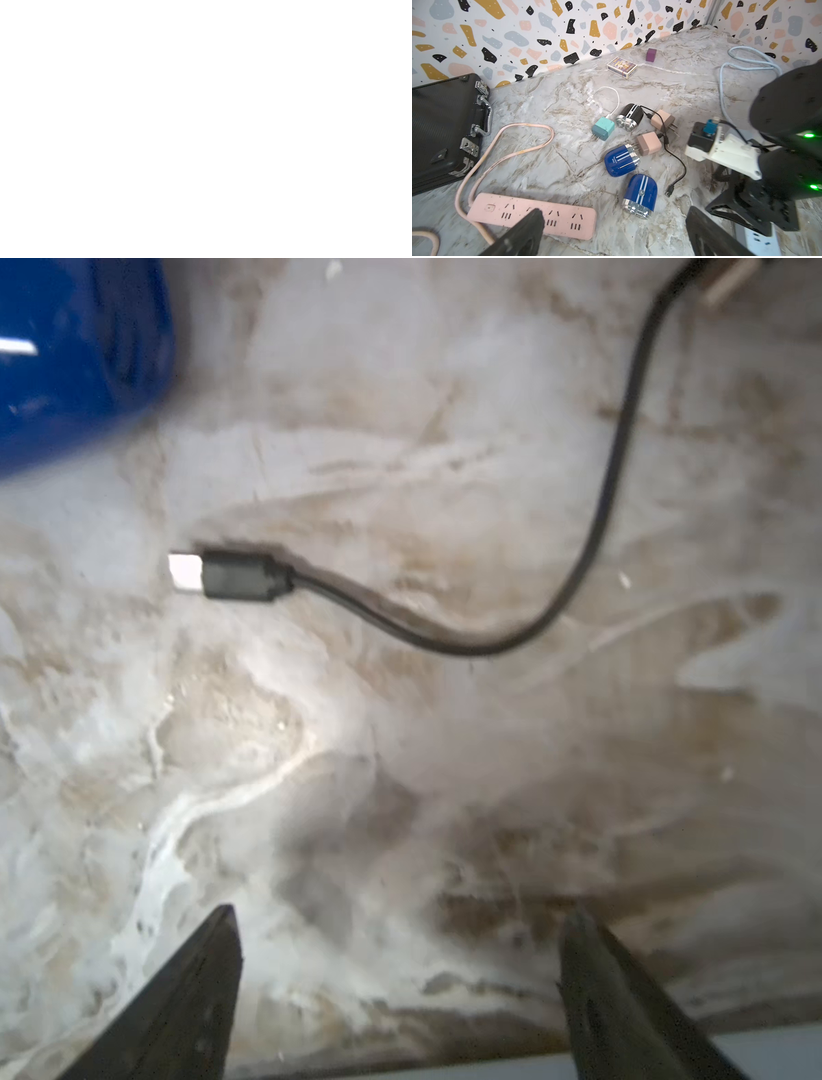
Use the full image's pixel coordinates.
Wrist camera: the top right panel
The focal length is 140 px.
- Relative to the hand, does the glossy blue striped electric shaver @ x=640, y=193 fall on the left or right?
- right
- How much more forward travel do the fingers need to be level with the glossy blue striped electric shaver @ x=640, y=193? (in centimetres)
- 12.4 cm
